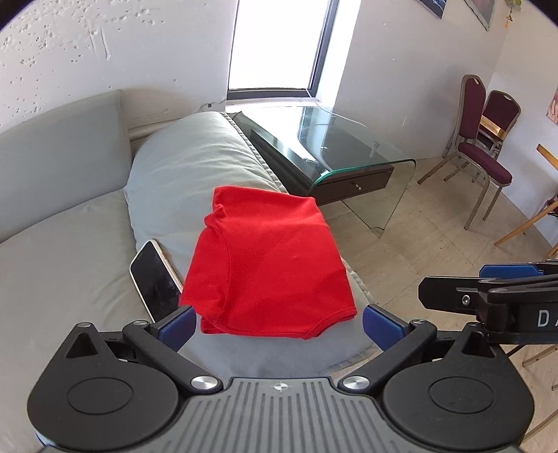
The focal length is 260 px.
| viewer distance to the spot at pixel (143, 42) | 0.478 m |
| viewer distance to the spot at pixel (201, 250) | 0.355 m |
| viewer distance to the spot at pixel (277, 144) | 0.737 m |
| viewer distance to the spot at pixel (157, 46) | 0.511 m |
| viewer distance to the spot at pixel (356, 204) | 1.176 m |
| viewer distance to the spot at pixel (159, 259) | 0.397 m |
